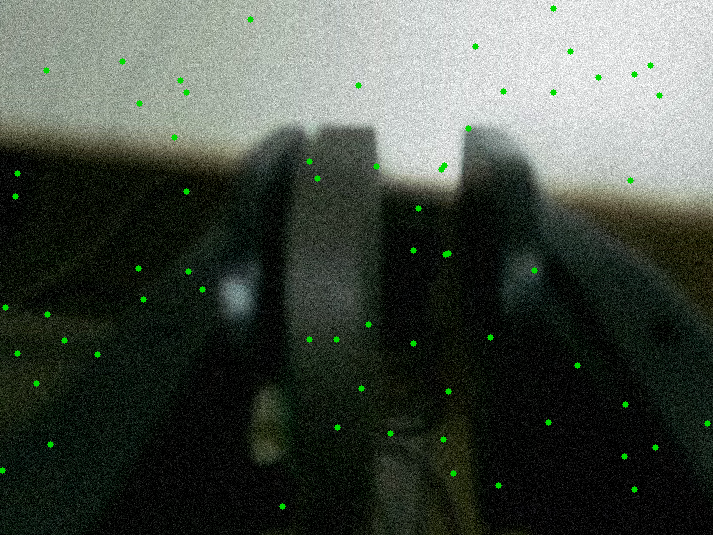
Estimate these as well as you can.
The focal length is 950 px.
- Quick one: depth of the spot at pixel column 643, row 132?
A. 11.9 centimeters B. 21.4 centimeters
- B.
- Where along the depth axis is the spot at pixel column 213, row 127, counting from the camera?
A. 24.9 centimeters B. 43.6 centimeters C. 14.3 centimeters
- A.
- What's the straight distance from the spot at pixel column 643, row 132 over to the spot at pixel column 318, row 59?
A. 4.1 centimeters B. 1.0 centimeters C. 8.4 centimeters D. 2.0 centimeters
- C.
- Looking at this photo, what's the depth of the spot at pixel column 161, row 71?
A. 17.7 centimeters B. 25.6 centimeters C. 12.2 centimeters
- B.
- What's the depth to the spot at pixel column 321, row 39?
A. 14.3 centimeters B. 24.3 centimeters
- B.
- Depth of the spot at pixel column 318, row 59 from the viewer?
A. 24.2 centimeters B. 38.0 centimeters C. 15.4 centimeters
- A.
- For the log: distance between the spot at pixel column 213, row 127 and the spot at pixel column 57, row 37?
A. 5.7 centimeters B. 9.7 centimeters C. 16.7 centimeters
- A.
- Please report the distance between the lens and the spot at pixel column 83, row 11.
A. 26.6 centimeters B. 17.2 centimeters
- A.
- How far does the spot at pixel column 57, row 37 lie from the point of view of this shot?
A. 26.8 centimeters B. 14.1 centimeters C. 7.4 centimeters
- A.
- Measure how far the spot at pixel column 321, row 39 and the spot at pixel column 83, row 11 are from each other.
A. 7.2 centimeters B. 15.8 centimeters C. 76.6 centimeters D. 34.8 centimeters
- A.
